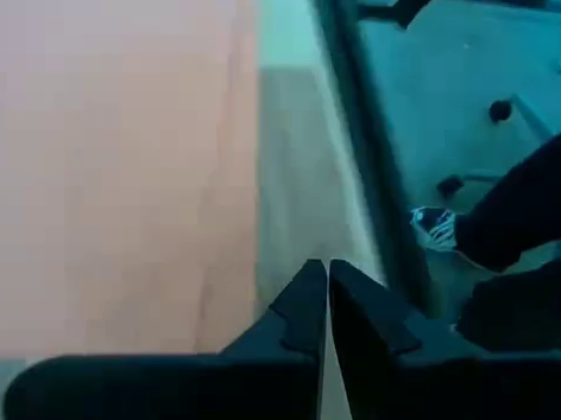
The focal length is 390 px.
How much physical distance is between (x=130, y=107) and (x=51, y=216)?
3.9cm

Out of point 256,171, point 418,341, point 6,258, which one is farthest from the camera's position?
point 256,171

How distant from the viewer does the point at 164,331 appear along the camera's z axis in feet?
0.34

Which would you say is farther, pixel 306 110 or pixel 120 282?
pixel 306 110

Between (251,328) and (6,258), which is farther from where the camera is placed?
(6,258)

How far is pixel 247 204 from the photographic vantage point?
0.12m

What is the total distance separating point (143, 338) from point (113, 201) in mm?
39

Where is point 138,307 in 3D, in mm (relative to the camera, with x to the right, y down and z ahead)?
(-38, 26, 104)

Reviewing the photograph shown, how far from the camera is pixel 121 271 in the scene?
0.11m

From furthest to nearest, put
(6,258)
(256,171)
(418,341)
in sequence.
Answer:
(256,171), (6,258), (418,341)

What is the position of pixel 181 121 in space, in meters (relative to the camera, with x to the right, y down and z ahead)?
(-0.031, -0.028, 0.122)

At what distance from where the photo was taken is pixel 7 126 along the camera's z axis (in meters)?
0.11

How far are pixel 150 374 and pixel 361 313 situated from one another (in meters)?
0.05

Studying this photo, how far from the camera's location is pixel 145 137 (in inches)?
4.63

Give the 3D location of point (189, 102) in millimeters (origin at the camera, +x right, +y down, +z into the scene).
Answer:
(-29, -34, 124)

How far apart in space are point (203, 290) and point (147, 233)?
0.02m

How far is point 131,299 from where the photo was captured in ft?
0.34

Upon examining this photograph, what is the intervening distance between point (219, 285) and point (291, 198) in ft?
0.11

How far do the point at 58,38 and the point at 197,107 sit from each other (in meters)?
0.05

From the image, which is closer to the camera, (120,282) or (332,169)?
(120,282)

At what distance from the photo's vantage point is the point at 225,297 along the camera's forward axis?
10.8 centimetres

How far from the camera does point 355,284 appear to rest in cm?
8.6

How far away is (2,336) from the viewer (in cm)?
9.5
